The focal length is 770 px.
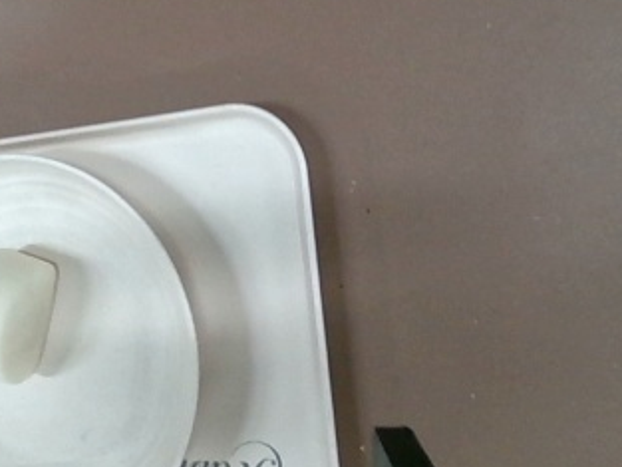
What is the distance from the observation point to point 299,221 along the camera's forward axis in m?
0.357

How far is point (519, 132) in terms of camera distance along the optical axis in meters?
0.336

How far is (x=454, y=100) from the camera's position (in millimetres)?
340

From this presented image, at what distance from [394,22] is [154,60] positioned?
4.63 inches

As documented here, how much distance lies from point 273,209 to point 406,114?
0.074 meters

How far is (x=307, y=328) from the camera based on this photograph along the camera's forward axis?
360 mm

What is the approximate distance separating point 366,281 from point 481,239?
5.3 cm

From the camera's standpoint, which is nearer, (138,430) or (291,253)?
(291,253)

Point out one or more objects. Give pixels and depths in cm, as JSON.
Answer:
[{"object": "plate", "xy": [96, 462], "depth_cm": 38.9}]

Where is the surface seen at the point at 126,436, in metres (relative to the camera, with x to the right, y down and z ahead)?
(-0.092, 0.101, 0.384)

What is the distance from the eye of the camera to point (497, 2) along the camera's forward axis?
33.3cm

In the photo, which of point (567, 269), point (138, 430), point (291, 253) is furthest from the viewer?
point (138, 430)

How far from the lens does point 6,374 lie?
0.361 meters

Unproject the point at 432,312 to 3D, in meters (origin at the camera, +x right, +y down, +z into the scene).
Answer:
(0.051, 0.034, 0.350)

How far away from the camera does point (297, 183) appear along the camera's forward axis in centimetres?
35.4

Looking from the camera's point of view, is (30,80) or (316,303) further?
(30,80)

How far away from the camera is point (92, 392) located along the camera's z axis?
38.7 centimetres

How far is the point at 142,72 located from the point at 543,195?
194mm
